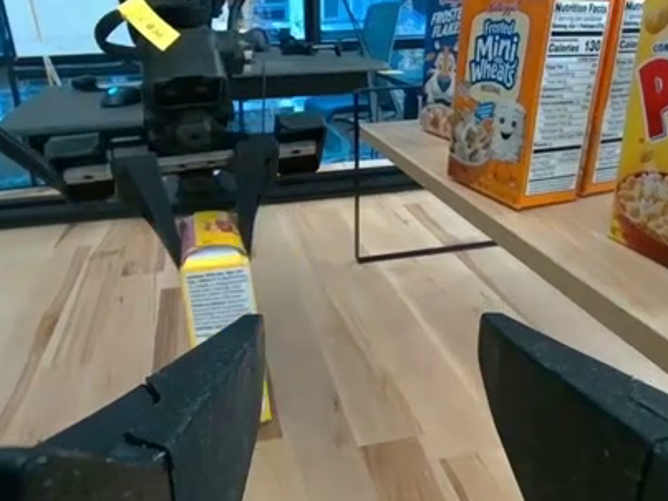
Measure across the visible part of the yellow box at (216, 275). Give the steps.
Actual span ≈ 3.8 cm
Edge pixels: (182, 281), (249, 270)
Span in pixels = sqrt((249 - 182)^2 + (281 - 270)^2) = 68 px
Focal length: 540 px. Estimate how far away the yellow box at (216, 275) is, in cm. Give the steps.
Depth = focal length * actual span / span in pixels = 540 * 3.8 / 68 = 30.2 cm
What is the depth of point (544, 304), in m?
0.494
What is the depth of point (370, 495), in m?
0.302
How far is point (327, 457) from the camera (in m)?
0.330
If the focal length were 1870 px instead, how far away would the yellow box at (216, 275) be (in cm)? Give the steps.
Depth = focal length * actual span / span in pixels = 1870 * 3.8 / 68 = 104.5 cm
